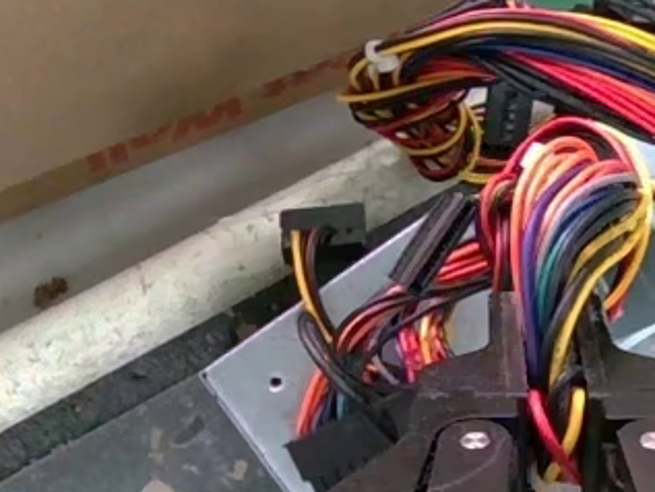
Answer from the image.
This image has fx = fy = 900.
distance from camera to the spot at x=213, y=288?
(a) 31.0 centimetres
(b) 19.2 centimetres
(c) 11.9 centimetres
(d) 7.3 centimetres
(a)
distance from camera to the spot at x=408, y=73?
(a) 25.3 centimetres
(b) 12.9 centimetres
(a)
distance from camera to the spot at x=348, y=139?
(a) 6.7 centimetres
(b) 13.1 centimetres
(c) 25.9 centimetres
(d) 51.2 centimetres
(d)
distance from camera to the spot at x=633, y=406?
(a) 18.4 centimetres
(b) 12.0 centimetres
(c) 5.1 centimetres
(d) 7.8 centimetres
(b)
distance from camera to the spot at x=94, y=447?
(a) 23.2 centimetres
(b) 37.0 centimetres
(b)
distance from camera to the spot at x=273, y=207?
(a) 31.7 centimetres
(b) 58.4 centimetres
(a)
